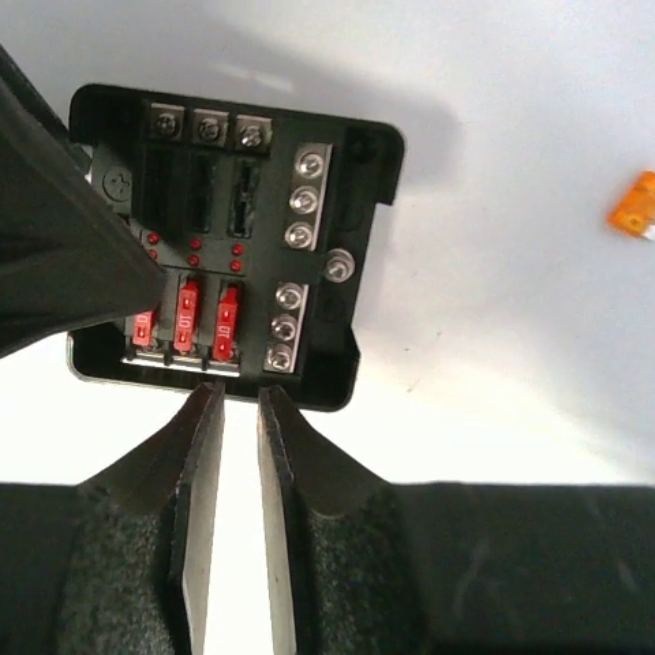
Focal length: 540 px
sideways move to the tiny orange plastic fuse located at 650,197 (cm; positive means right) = 13.7
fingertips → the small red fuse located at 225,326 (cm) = 2.5
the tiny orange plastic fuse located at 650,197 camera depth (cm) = 17.4
